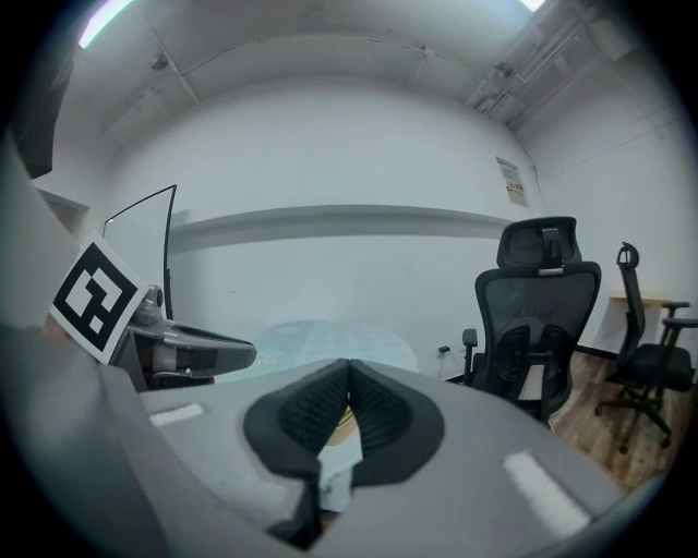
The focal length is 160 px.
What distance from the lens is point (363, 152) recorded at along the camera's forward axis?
1.029 metres

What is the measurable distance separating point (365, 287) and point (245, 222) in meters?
1.004

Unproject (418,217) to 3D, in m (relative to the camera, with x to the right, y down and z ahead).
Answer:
(0.549, -0.492, 1.220)

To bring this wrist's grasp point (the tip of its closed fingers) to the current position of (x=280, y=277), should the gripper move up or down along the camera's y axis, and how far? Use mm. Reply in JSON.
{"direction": "up", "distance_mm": 61}

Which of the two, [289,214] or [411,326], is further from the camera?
[411,326]

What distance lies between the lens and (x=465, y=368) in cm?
80.1

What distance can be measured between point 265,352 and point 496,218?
2.014 m

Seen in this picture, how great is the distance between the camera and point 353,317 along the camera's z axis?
113.8 cm

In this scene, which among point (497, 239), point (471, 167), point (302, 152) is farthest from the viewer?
point (497, 239)

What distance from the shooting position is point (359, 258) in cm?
115.6

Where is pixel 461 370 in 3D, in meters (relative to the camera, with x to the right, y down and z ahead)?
(1.048, 0.859, 1.246)

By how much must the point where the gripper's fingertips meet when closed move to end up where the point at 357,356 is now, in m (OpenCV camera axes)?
(0.032, 0.221, 0.434)

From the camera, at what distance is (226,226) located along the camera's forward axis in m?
1.043

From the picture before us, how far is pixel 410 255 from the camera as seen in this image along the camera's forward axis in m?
1.200

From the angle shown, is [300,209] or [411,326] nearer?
[300,209]

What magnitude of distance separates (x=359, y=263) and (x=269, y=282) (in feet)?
2.120

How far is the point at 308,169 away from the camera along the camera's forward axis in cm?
97.8

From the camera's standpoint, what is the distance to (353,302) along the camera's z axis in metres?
1.141

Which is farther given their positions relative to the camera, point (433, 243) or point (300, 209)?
point (433, 243)

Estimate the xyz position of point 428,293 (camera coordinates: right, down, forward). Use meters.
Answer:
(0.608, 0.119, 1.206)

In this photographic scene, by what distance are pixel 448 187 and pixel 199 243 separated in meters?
2.032

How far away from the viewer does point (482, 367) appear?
0.589 metres

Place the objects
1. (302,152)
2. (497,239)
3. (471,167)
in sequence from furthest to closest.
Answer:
(497,239) > (471,167) > (302,152)

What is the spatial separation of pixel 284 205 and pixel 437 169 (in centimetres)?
121.9

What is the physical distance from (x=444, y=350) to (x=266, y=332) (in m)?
1.340

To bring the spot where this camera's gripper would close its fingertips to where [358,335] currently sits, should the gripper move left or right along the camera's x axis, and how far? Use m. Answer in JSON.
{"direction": "right", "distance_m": 0.047}

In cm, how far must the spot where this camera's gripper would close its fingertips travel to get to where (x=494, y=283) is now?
66.7
